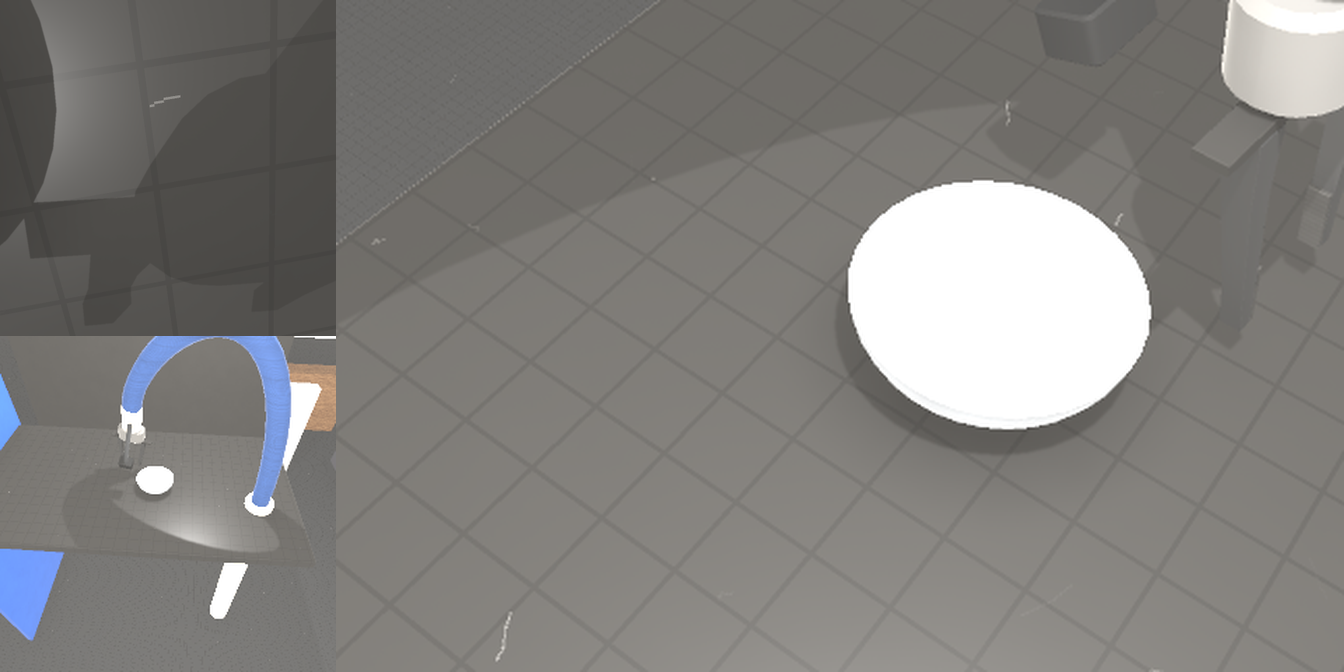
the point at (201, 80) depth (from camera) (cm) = 10.5
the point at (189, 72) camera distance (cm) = 10.3
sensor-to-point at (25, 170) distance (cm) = 10.6
